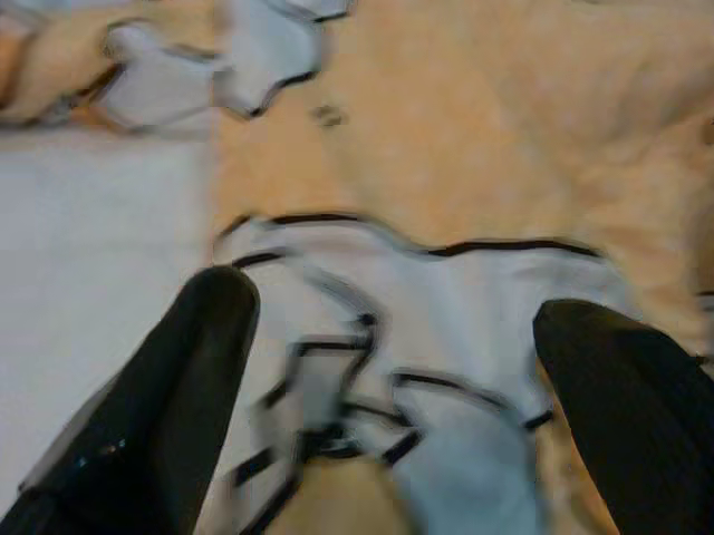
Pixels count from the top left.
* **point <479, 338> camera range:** 0.217m
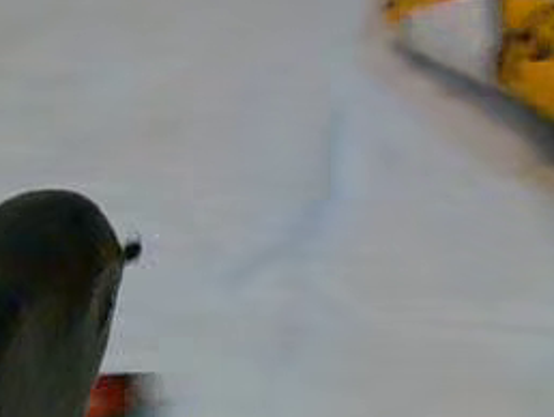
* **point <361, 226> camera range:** 0.390m
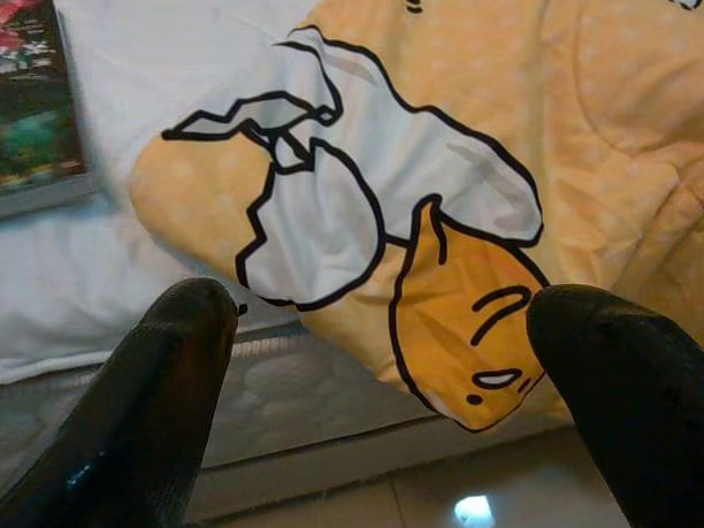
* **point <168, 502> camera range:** 0.068m
